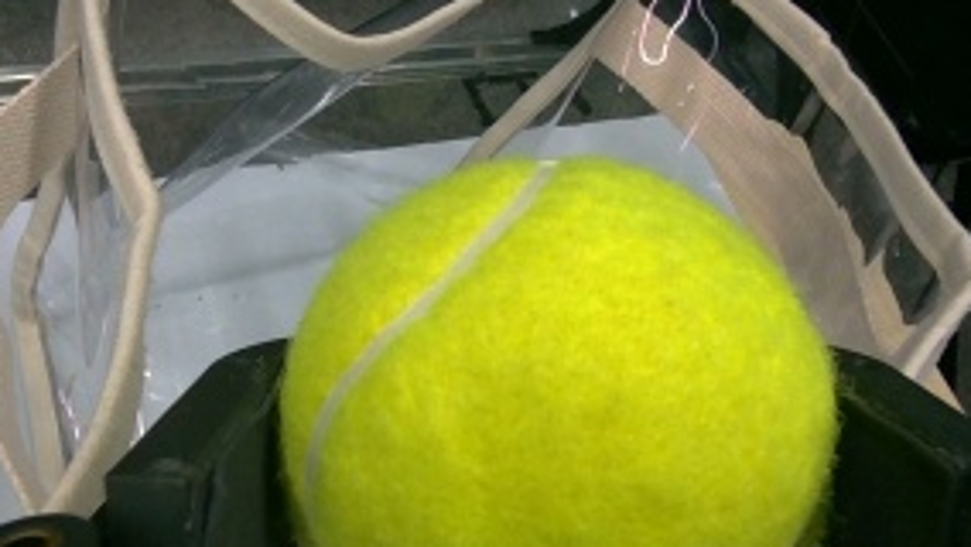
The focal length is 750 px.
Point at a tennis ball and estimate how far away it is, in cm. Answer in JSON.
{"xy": [559, 381], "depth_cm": 6.8}
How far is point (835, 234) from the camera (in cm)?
23.6
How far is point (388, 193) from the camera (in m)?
0.382
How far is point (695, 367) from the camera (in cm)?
6.9
